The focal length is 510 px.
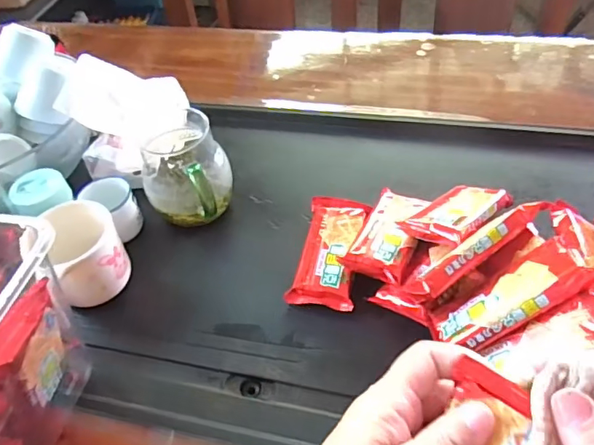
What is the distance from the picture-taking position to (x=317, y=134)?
2.023 feet

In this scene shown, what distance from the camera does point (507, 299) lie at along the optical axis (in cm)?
34.4

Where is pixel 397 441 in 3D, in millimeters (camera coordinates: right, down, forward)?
(48, 104, 243)

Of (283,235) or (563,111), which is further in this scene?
(563,111)

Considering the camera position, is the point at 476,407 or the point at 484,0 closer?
the point at 476,407

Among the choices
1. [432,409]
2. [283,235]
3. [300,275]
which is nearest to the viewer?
[432,409]

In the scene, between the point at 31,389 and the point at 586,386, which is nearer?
the point at 586,386

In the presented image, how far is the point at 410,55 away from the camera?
682 millimetres

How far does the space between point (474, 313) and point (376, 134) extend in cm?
29.7

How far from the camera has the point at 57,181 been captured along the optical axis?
0.470 meters

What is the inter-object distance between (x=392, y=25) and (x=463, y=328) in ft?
3.261

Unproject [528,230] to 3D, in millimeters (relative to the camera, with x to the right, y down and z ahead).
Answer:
(178, 6, 393)

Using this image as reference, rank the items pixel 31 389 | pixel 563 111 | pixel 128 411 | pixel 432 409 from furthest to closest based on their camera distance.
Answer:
pixel 563 111, pixel 128 411, pixel 31 389, pixel 432 409

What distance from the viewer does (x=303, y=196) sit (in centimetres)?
54.1

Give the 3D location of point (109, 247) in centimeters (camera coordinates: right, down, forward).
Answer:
(-16.1, 2.2, 43.8)

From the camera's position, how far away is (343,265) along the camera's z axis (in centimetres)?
43.7

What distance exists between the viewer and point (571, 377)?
9.40 inches

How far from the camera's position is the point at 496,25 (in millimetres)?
1132

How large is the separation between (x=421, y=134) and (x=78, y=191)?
37.7cm

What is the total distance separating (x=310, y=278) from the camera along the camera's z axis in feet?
1.462

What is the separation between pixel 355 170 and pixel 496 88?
0.216 m

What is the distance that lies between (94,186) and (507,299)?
0.391m

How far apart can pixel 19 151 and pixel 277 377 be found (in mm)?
332
